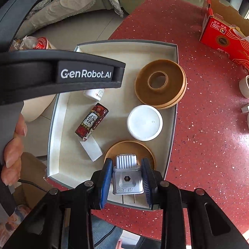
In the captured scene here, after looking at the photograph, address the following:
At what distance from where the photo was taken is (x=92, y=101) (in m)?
0.215

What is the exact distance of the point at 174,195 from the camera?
6.0 cm

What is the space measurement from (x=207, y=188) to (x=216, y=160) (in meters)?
0.059

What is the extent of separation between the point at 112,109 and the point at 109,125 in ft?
0.090

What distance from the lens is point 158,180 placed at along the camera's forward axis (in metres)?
0.080

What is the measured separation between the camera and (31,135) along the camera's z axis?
3.142ft

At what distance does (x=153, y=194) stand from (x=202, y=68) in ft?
0.818

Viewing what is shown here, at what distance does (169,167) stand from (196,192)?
129 mm

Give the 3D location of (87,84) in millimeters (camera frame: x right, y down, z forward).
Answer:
(-19, -21, 57)

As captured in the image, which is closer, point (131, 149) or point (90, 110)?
point (131, 149)

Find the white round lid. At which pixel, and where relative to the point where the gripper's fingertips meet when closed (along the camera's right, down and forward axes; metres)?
[144, 122], offset (0.018, -0.046, -0.002)

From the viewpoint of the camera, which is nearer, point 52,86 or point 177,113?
point 52,86

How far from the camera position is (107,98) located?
0.692 feet

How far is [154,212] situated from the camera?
17.6 cm

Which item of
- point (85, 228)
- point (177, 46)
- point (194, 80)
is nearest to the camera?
point (85, 228)

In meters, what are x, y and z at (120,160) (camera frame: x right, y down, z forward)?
(-0.004, 0.035, 0.112)

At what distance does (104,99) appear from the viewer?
0.694 feet

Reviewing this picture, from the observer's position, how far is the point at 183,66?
7.66 inches

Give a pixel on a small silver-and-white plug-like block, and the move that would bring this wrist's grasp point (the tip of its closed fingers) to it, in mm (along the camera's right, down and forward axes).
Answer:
[127, 176], offset (-1, 7, -19)
